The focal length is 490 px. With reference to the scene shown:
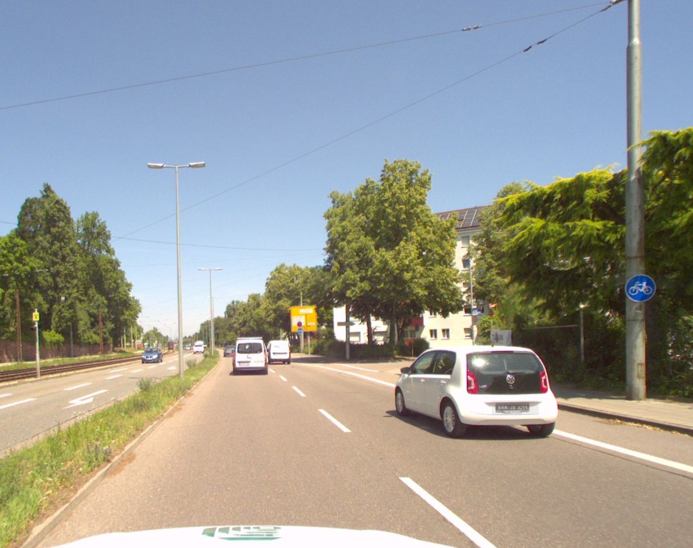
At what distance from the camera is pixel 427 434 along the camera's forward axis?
8265 millimetres

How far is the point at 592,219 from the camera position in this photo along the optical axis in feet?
50.1

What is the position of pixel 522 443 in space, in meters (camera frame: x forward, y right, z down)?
(7.75, 2.51, 2.51)

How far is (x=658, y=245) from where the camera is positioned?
1411 centimetres

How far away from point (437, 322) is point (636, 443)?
179ft

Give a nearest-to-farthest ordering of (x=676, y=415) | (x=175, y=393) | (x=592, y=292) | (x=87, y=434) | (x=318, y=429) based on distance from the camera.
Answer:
(x=87, y=434) < (x=318, y=429) < (x=676, y=415) < (x=175, y=393) < (x=592, y=292)

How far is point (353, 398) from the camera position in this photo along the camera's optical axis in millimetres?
13396

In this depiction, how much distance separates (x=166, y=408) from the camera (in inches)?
390

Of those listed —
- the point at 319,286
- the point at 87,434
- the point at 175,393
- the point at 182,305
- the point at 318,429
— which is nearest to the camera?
the point at 87,434

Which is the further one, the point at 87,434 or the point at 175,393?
the point at 175,393

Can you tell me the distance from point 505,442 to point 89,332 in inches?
3003

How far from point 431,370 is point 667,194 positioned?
7264mm

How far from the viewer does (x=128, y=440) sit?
6494 millimetres

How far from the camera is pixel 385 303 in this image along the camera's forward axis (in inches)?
1562

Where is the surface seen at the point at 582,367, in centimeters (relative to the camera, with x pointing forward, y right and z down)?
(1501, 621, 263)

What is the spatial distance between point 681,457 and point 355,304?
3382 cm

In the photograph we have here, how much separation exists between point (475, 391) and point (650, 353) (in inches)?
318

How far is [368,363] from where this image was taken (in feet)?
111

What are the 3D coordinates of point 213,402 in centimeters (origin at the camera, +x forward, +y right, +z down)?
(1211, -350, 328)

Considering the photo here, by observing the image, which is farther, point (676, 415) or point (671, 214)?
point (671, 214)

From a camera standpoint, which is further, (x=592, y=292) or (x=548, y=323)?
(x=548, y=323)

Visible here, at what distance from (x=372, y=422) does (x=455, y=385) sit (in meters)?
2.04

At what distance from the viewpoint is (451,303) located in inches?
1598
